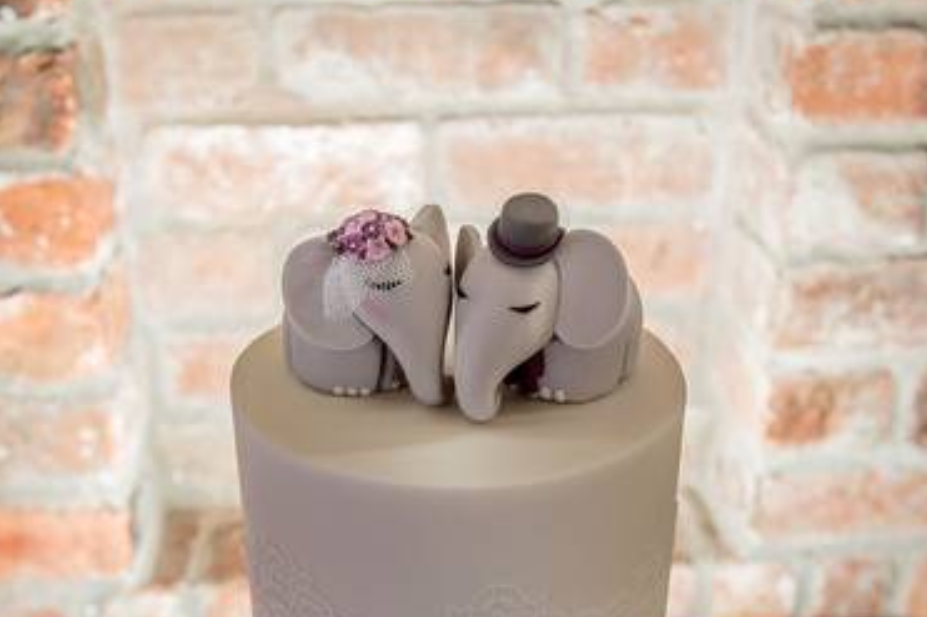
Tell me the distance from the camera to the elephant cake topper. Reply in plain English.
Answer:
I'd estimate 52 centimeters.
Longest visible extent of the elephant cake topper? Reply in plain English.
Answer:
I'd say 13 centimeters.
